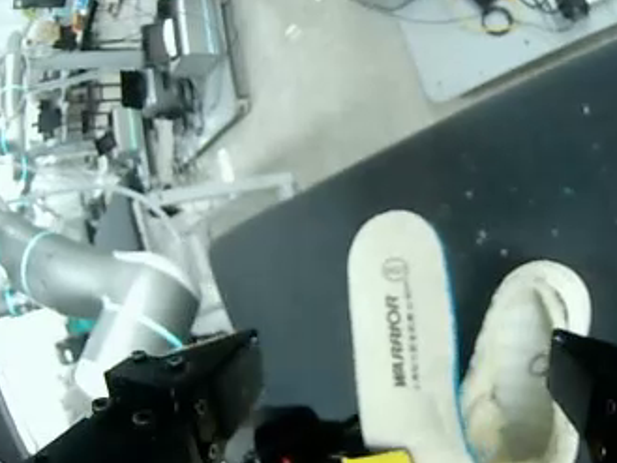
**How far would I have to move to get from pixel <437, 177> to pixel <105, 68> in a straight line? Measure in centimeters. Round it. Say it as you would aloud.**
Two hundred five centimetres.

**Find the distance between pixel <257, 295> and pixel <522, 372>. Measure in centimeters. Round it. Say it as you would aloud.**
Forty-three centimetres.

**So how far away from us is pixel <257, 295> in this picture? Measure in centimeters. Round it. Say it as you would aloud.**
Sixty-four centimetres.

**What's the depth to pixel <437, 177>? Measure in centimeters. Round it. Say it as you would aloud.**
Thirty-four centimetres.

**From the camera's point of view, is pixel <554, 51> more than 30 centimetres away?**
Yep.

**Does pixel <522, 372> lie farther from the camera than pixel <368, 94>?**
Nope.

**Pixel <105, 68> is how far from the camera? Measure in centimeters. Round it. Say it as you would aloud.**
One hundred seventy-eight centimetres.

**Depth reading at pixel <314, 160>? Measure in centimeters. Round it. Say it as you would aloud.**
One hundred fifty-five centimetres.

